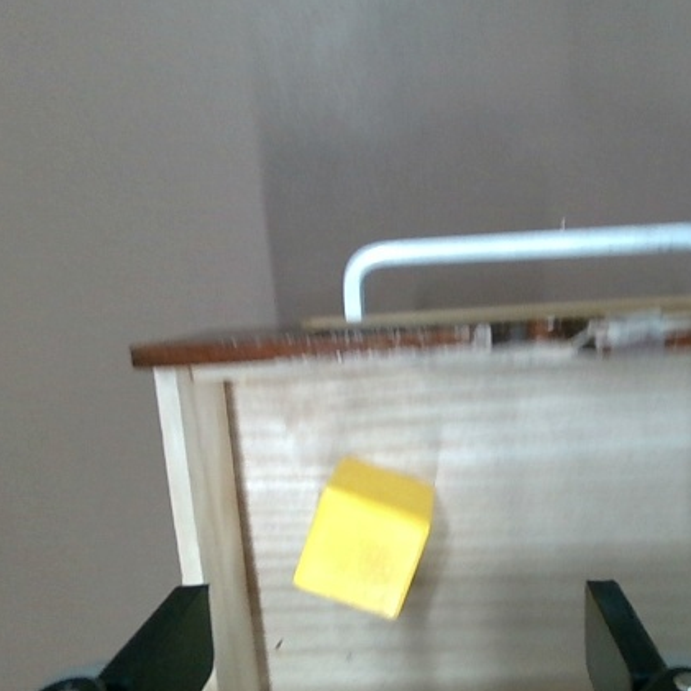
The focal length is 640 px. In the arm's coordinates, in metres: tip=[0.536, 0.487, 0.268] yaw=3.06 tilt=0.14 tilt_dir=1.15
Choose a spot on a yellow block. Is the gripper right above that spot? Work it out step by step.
Yellow block: pixel (368, 532)
Where the gripper would land: (429, 409)
Gap right in the image ≈ -0.024 m
Gap up in the image ≈ -0.038 m
Image right, in the arm's axes = (cos(yaw), sin(yaw)) = (cos(3.06), sin(3.06)) = (-0.997, 0.082)
Image up, in the arm's axes = (-sin(yaw), cos(yaw)) = (-0.082, -0.997)
Move = gap right × image right + gap up × image up = -0.024 × (-0.997, 0.082) + (-0.038) × (-0.082, -0.997) = (0.027, 0.036) m
New position = tip + move = (0.536, 0.487) + (0.027, 0.036) = (0.563, 0.523) m
Distance to move = √(0.027² + 0.036²) = 0.045 m
Lined up (within 0.02 m)? 0.045 ≥ 0.02, so no
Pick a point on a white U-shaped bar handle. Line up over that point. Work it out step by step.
White U-shaped bar handle: pixel (642, 238)
Where the gripper would land: (429, 409)
Gap right in the image ≈ 0.092 m
Gap up in the image ≈ 0.083 m
Image right, in the arm's axes = (cos(yaw), sin(yaw)) = (cos(3.06), sin(3.06)) = (-0.997, 0.082)
Image up, in the arm's axes = (-sin(yaw), cos(yaw)) = (-0.082, -0.997)
Move = gap right × image right + gap up × image up = 0.092 × (-0.997, 0.082) + 0.083 × (-0.082, -0.997) = (-0.099, -0.075) m
New position = tip + move = (0.536, 0.487) + (-0.099, -0.075) = (0.437, 0.412) m
Distance to move = √((-0.099)² + (-0.075)²) = 0.124 m
Lined up before the move (within 0.02 m)? 0.124 ≥ 0.02, so no
